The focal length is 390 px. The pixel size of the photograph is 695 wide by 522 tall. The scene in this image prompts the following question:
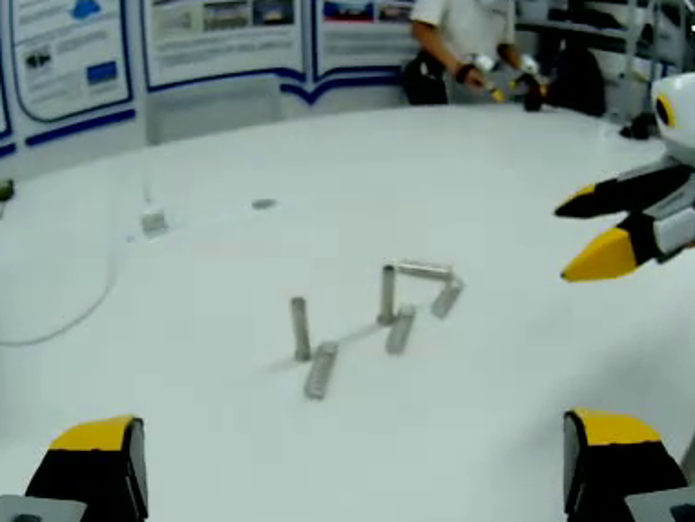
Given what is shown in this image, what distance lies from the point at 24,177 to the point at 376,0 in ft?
8.187

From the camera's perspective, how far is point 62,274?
41.5cm

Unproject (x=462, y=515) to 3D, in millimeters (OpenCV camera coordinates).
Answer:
(70, 157, 192)

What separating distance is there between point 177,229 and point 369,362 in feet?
1.181

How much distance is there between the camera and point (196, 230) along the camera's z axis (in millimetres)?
517

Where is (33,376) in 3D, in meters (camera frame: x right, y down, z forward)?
(-0.299, 0.117, 0.268)

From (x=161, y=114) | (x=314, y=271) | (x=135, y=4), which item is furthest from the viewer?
(x=135, y=4)

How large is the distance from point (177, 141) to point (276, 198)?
591 millimetres

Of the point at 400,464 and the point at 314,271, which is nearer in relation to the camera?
the point at 400,464

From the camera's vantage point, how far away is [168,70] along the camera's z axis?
5.878 ft

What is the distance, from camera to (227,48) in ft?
6.208

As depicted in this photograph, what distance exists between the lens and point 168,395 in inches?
10.85

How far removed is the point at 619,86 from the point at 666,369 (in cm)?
231.7

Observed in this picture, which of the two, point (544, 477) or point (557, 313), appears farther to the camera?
point (557, 313)

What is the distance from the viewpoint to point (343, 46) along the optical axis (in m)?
2.235

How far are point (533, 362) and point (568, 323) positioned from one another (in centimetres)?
7.4

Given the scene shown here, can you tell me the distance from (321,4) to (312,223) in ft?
7.011

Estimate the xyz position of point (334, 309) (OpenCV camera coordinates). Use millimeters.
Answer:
(-12, 47, 371)

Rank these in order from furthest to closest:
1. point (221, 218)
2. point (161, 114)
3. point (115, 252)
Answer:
point (161, 114) → point (221, 218) → point (115, 252)

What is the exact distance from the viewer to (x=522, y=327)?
1.105 feet

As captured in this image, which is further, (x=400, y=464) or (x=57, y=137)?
(x=57, y=137)

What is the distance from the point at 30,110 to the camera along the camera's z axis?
1460 mm

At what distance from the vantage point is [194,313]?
14.34 inches
